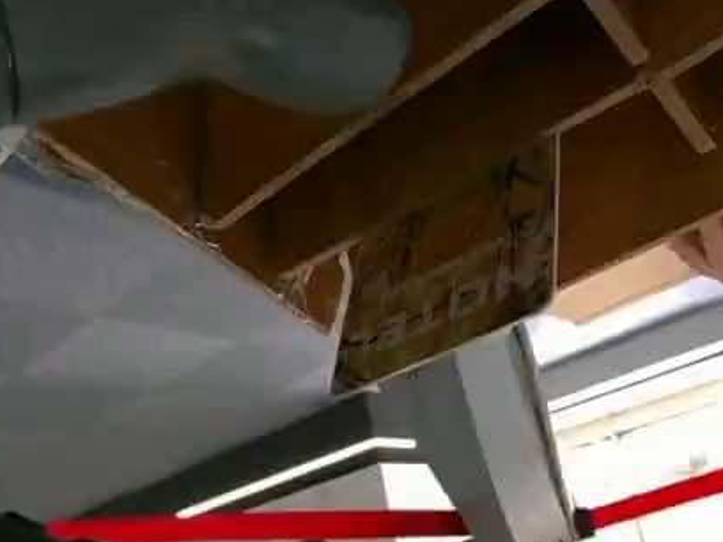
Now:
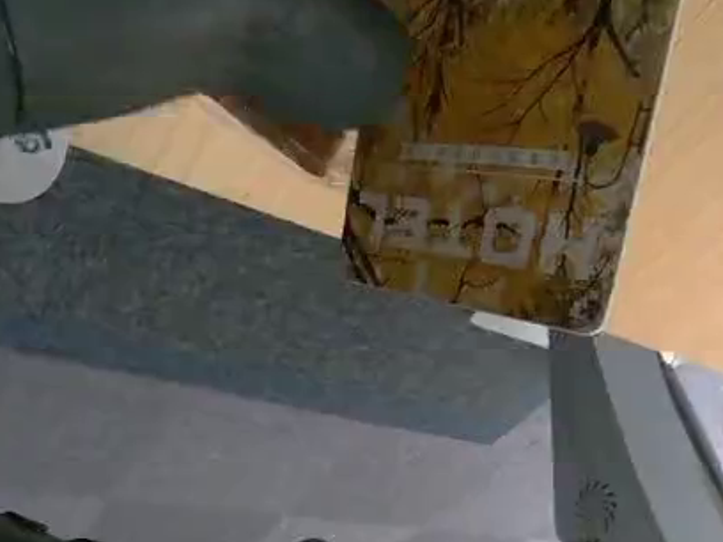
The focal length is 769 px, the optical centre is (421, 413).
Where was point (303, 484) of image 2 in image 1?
[121, 287]
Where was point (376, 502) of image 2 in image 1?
[196, 312]
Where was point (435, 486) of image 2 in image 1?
[257, 303]
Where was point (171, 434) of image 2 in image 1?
out of view
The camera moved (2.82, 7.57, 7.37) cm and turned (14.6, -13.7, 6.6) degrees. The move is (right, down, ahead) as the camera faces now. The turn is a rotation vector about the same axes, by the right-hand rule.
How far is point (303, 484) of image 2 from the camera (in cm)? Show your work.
In image 1: (121, 287)
Lens distortion: small
With the camera's turn undone = (121, 287) rotated by (-14.6, 13.7, -6.6) degrees = (319, 509)
Disparity in y = 509 - 484 = 25 px
Pixels from centre = 509 - 413 = 96 px
Depth = (focal length * move down - pixels from centre * move ahead) / disparity = (769 * 7.57 - 96 * 7.37) / 25 = (5821.33 - 707.52) / 25 = 5113.81 / 25 = 204.6 cm
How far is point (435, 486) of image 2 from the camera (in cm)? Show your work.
In image 1: (257, 303)
Lens distortion: small
With the camera's turn undone = (257, 303) rotated by (-14.6, 13.7, -6.6) degrees = (444, 509)
Disparity in y = 509 - 486 = 23 px
Pixels from centre = 509 - 413 = 96 px
Depth = (focal length * move down - pixels from centre * move ahead) / disparity = (769 * 7.57 - 96 * 7.37) / 23 = (5821.33 - 707.52) / 23 = 5113.81 / 23 = 222.3 cm
